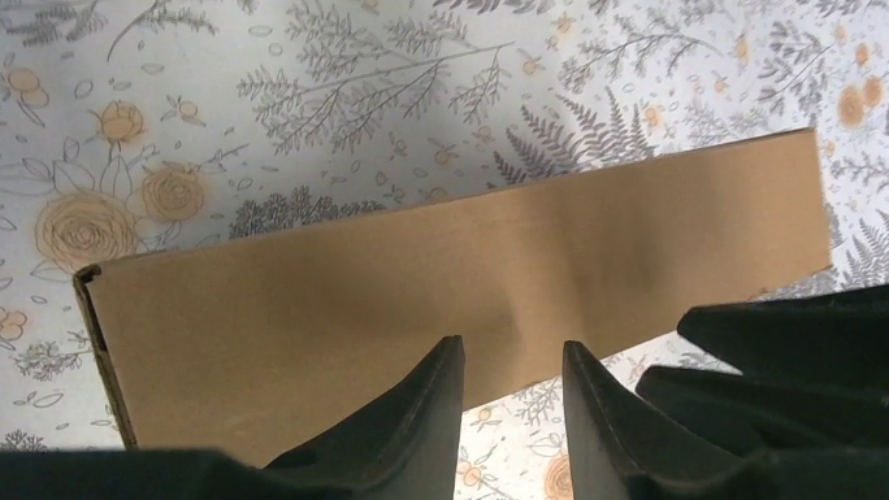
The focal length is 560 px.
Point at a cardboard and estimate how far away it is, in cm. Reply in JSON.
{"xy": [259, 331], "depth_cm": 13.4}
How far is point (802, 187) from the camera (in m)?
0.233
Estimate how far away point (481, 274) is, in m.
0.162
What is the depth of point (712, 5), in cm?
44.5
